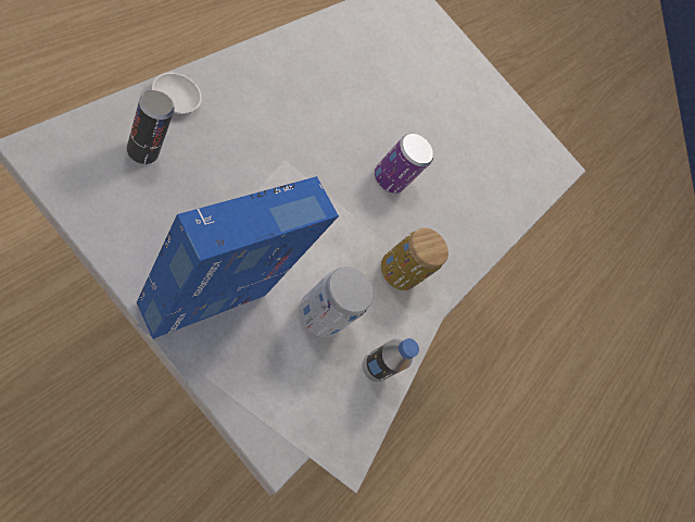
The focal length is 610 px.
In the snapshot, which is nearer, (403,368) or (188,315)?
(188,315)

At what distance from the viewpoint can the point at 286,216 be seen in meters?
0.742

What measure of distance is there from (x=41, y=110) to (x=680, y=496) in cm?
277.6

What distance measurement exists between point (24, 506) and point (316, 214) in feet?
4.031

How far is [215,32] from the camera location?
2.401m

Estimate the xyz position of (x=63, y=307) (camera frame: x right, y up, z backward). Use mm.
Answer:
(-811, -132, -1703)

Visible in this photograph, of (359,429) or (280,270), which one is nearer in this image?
(280,270)

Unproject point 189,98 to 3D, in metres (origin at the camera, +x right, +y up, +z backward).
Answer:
(-0.288, 0.296, -1.098)

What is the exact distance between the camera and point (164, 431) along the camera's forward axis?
169.1cm

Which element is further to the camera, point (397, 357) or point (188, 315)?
point (397, 357)

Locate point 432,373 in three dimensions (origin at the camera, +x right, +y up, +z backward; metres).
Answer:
(0.305, -0.402, -2.190)

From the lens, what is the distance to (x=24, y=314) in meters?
1.647

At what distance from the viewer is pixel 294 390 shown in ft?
3.148

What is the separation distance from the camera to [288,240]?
76.8cm

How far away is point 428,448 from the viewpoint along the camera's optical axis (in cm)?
205.4

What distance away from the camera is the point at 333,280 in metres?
0.938

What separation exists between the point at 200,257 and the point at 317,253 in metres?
0.435

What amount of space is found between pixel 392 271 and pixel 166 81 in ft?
1.749

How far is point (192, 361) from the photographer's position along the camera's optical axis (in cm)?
90.4

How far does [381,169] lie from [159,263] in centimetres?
56.2

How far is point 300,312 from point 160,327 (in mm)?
247
